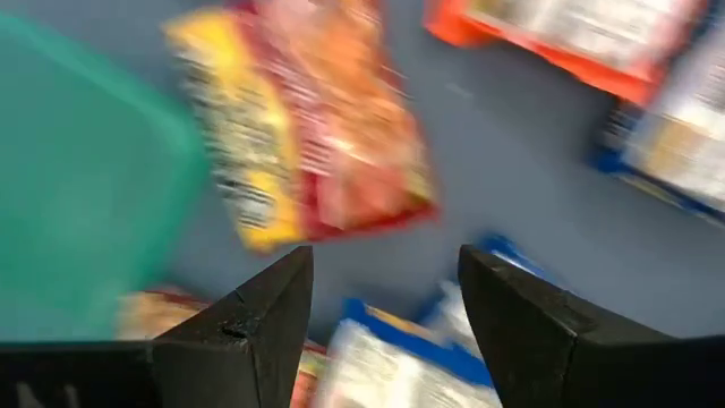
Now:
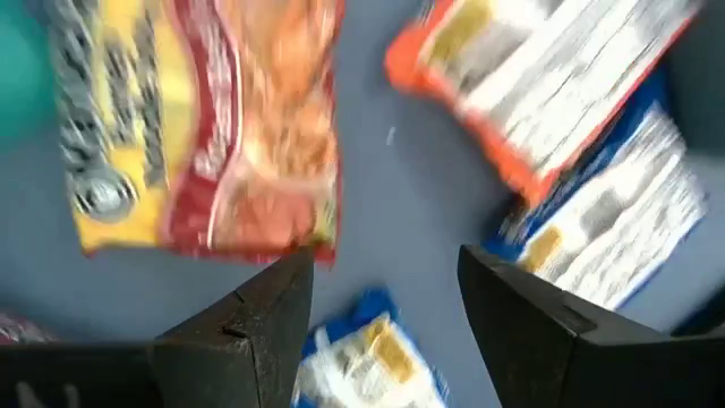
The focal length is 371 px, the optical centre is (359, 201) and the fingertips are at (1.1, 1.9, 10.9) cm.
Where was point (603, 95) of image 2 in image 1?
out of view
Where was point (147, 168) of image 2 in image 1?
[278, 181]
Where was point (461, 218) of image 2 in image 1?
[561, 140]
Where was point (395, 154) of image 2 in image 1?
[471, 104]
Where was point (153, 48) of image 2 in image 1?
[256, 95]
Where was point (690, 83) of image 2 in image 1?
out of view
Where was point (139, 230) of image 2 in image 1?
[286, 228]
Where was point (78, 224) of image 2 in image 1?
[241, 234]
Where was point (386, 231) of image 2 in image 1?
[485, 177]
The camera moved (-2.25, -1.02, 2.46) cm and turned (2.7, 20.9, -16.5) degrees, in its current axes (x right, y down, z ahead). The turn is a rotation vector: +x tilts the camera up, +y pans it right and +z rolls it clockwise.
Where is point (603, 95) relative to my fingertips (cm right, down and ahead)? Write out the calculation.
Match in image 1: out of view, so can't triangulate
Depth by eye ≈ 18.0 cm
Right of the camera ≈ 12.0 cm
Down from the camera ≈ -5.2 cm
Offset = (right, down, depth) - fingertips = (12.0, -5.2, 18.0) - (1.1, 1.9, 10.9) = (10.9, -7.1, 7.1) cm
Between the fingers? no
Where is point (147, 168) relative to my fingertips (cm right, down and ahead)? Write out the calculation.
Match in image 1: (278, 181)
Lens distortion: small, but there's too little parallax to triangulate reliably
Depth by eye ≈ 14.1 cm
Right of the camera = (x - centre x) · depth / focal length = (147 - 359) · 14.1 / 371 = -8.1 cm
Down from the camera = (y - centre y) · depth / focal length = (168 - 201) · 14.1 / 371 = -1.3 cm
Offset = (right, down, depth) - fingertips = (-8.1, -1.3, 14.1) - (1.1, 1.9, 10.9) = (-9.2, -3.2, 3.2) cm
Between the fingers? no
